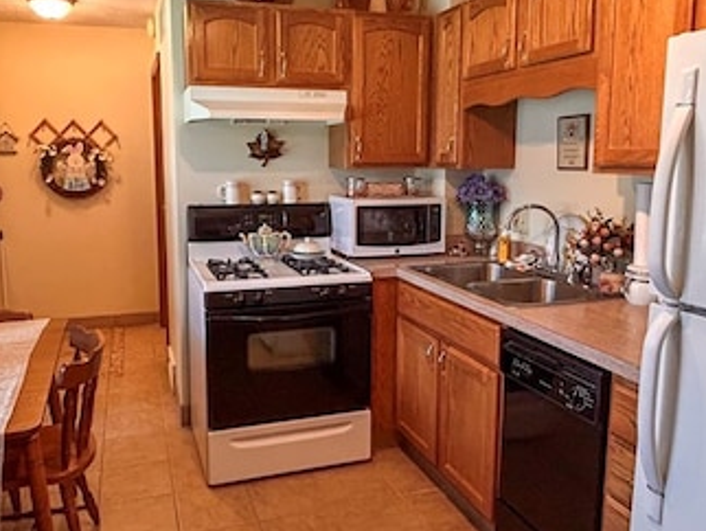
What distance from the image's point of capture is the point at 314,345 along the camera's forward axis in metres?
2.68

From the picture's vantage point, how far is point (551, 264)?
279cm

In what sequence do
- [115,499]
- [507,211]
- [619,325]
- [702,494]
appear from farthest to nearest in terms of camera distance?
[507,211], [115,499], [619,325], [702,494]

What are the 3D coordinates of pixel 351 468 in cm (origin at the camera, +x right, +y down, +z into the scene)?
(-2, 95, 285)

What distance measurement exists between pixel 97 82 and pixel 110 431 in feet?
9.14

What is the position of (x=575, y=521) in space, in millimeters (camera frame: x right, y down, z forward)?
(648, 750, 1843)

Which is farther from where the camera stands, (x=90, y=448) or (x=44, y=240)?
(x=44, y=240)

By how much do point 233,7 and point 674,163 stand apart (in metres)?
2.23

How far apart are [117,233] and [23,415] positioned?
3428 millimetres

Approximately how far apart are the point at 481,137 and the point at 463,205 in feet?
1.42

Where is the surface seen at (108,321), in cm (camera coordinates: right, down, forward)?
(-209, 47, 491)

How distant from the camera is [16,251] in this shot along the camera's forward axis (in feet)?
14.8

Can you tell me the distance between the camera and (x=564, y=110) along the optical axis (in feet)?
8.78

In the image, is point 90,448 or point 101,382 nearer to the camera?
point 90,448

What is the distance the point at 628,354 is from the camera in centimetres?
165

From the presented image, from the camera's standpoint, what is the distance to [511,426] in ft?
6.93

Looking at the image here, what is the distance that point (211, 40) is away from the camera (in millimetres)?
2725

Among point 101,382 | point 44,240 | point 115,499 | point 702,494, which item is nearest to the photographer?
point 702,494

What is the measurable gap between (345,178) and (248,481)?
168 cm

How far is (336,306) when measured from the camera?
8.68 ft

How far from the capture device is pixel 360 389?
2789mm

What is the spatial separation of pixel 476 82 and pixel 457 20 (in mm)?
356

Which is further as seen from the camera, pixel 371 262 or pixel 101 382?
pixel 101 382
